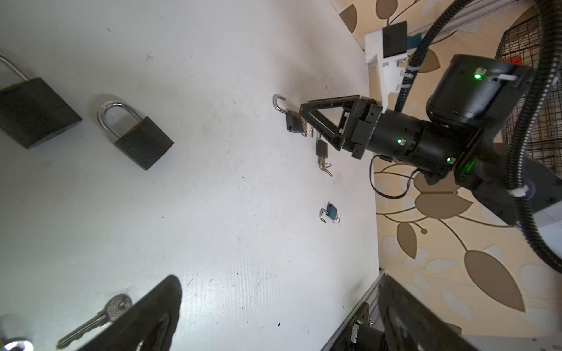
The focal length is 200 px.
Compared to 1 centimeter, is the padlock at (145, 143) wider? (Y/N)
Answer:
Y
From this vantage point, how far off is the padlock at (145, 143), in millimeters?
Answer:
159 millimeters
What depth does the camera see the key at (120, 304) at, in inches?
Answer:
5.9 inches
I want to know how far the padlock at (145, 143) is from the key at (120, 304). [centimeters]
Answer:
11.7 centimeters
